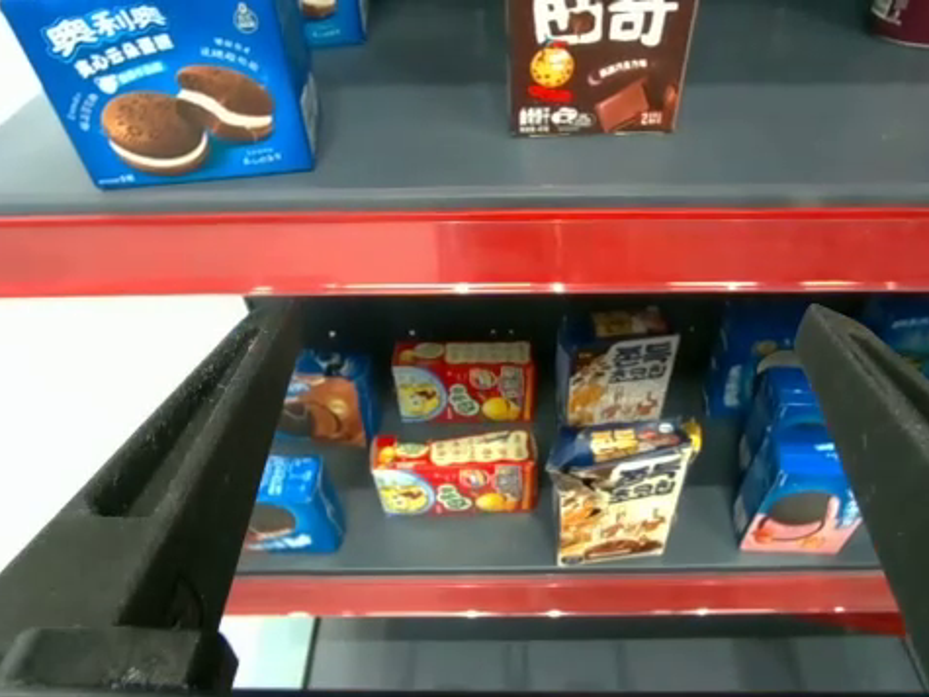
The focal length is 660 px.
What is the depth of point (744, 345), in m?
0.664
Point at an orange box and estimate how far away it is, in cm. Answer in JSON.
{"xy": [462, 476], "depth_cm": 62.2}
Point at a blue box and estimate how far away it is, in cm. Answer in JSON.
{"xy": [175, 77], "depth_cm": 29.5}
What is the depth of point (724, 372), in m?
0.693
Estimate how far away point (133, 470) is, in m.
0.083
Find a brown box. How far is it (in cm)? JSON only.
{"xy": [601, 49], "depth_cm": 31.8}
